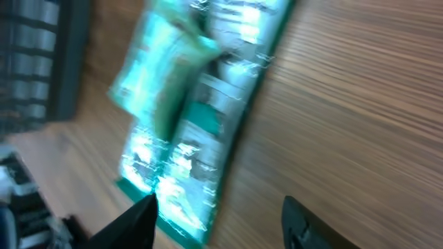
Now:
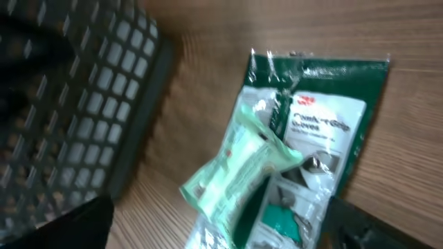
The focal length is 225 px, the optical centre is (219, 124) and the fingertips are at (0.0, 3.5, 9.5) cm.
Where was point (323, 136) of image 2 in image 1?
[246, 23]
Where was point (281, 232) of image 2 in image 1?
[204, 128]
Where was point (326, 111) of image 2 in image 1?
out of view
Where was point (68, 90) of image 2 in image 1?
out of view
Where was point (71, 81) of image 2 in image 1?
out of view
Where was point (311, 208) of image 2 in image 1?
[230, 103]
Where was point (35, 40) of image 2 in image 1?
out of view
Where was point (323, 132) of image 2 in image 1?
[247, 18]
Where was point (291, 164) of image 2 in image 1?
[205, 55]
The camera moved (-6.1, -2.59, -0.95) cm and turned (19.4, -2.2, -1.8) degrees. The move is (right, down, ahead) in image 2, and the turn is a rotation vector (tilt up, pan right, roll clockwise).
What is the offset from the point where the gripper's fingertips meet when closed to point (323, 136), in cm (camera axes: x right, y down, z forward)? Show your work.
In image 1: (246, 23)
Lens distortion: small
With the camera's turn undone = (246, 23) rotated by (-19.4, 2.2, 1.8) degrees = (254, 106)
Disparity in x = 254 − 323 = -69 px
Pixels from centre = 254 − 219 = 35 px
Depth = (focal length × move right − pixels from centre × move ahead) / disparity = (225 × (-6.1) − 35 × (-0.95)) / (-69) = (-1372.5 − (-33.25)) / (-69) = -1339.25 / (-69) = 19.4 cm
Right of the camera = (x − centre x) × depth / focal length = (323 − 219) × 19.4 / 225 = 9.0 cm
Down from the camera = (y − centre y) × depth / focal length = (136 − 124) × 19.4 / 225 = 1.0 cm
From the fingertips = (right, down, depth) − fingertips = (9.0, 1.0, 19.4) − (0.0, 3.5, 9.5) = (9.0, -2.5, 9.9) cm
Is that point where the fingertips would close? no
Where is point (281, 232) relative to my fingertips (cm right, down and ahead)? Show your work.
In image 1: (204, 128)
Lens distortion: small
With the camera's turn undone = (204, 128) rotated by (-19.4, 2.2, 1.8) degrees = (211, 207)
Disparity in x = 211 − 281 = -70 px
Pixels from centre = 211 − 219 = -8 px
Depth = (focal length × move right − pixels from centre × move ahead) / disparity = (225 × (-6.1) − (-8) × (-0.95)) / (-70) = (-1372.5 − 7.6) / (-70) = -1380.1 / (-70) = 19.7 cm
Right of the camera ≈ 5.5 cm
Down from the camera ≈ 9.6 cm
From the fingertips = (right, down, depth) − fingertips = (5.5, 9.6, 19.7) − (0.0, 3.5, 9.5) = (5.5, 6.1, 10.2) cm
Is that point where the fingertips would close? no
